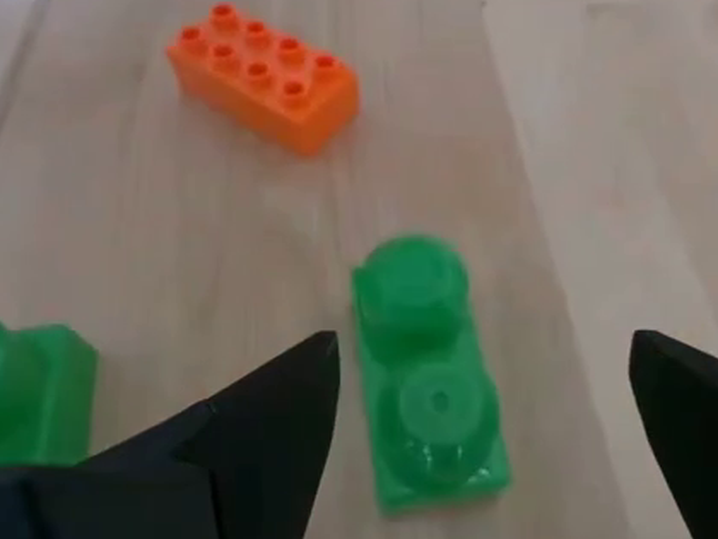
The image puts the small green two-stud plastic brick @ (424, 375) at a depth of 116 mm.
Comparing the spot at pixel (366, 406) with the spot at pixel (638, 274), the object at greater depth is the spot at pixel (638, 274).
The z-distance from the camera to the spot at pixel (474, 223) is 178 mm.
